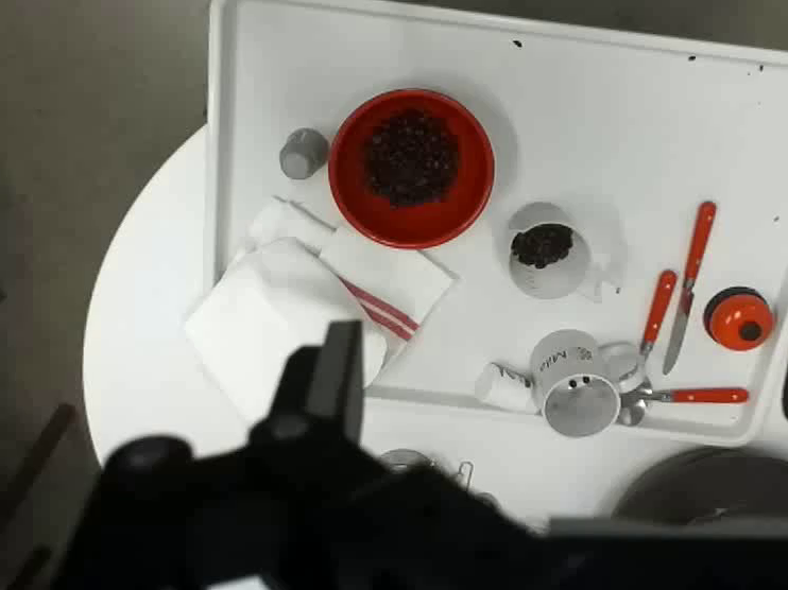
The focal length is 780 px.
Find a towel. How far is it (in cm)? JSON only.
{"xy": [286, 305], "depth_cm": 81.8}
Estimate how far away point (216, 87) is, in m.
0.794
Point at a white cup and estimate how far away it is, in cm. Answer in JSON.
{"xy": [502, 387], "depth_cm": 89.8}
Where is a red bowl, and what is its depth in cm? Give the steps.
Location: (425, 226)
Endpoints: (328, 169), (494, 169)
Size in pixels = 494 - 328 = 166 px
Actual size ≈ 16.9 cm
Distance from the camera = focal length · actual size / size in pixels = 780 · 16.9 / 166 = 79.4 cm
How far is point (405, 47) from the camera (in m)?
0.781
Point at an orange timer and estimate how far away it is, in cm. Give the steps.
Location: (740, 319)
Endpoints: (712, 339), (765, 299)
Size in pixels = √((765 - 712)² + (339 - 299)²) = 66 px
Actual size ≈ 6.7 cm
Distance from the camera = focal length · actual size / size in pixels = 780 · 6.7 / 66 = 79.2 cm
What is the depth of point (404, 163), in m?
0.821
